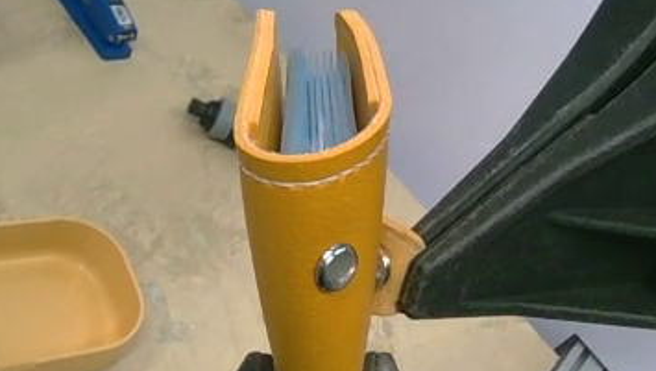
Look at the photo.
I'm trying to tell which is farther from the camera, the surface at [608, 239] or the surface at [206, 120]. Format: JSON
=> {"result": "surface at [206, 120]"}
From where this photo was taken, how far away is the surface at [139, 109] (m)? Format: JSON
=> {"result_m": 0.712}
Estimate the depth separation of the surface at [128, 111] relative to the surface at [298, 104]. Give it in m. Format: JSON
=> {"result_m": 0.610}
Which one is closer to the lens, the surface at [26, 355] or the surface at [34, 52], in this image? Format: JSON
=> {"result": "surface at [26, 355]"}
